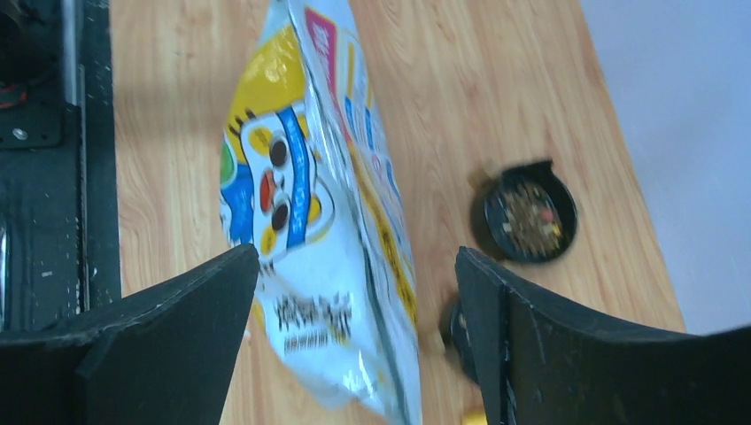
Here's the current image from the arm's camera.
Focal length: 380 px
the bag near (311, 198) distance along gripper axis: 80 mm
hand lateral shift for the black bowl near (533, 173): 213 mm right
the bag left/right from fingers: 33 mm left
forward gripper travel left to the black bowl near (533, 173): 267 mm
